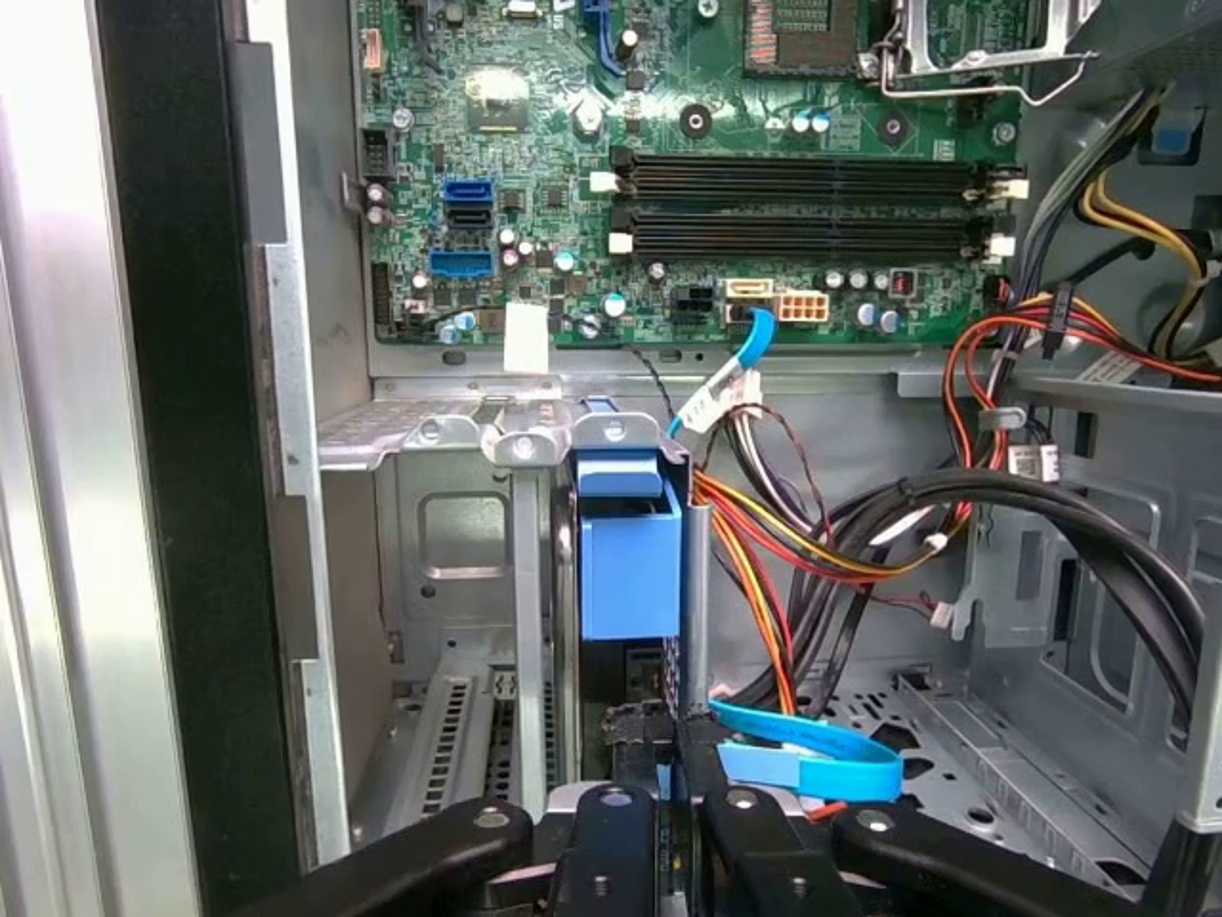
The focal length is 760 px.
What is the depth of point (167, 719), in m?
0.14
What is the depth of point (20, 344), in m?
0.12
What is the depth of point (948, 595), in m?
0.34
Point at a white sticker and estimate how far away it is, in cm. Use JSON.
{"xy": [524, 316], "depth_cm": 23.8}
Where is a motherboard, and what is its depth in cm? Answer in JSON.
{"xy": [655, 170], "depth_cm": 27.5}
